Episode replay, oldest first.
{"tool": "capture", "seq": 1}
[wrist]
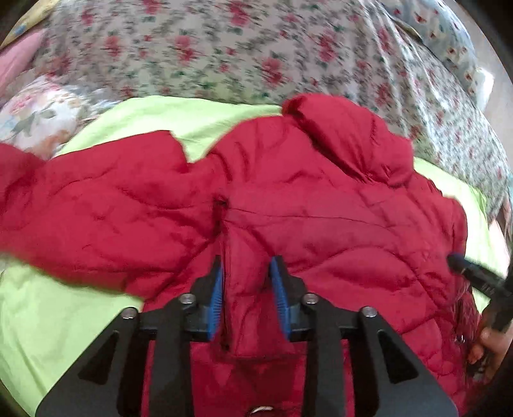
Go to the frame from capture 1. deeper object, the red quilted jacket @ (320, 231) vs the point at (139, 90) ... The point at (139, 90)
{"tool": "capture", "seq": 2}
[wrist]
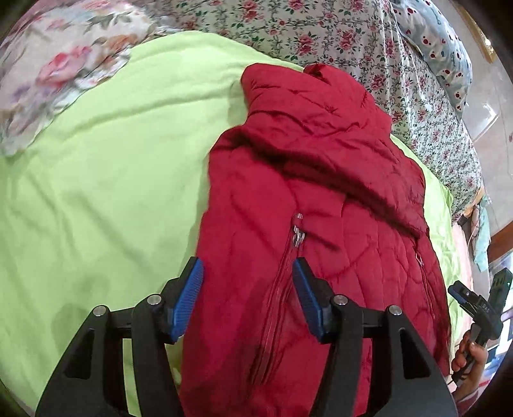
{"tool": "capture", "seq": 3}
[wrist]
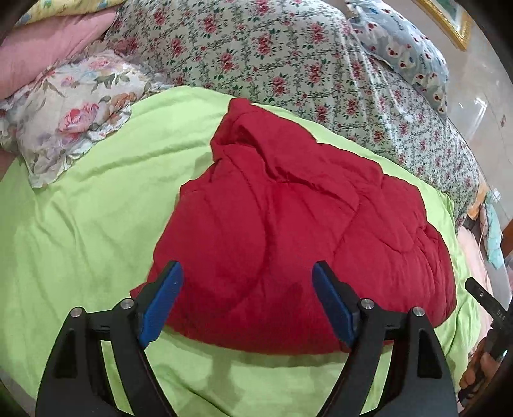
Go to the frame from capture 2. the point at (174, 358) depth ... 0.118 m
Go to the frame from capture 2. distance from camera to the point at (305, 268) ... 0.101 m
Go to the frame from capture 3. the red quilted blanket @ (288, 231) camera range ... 0.165 m
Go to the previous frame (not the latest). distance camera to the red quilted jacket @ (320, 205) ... 0.208 m
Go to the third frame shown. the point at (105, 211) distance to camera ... 0.220 m
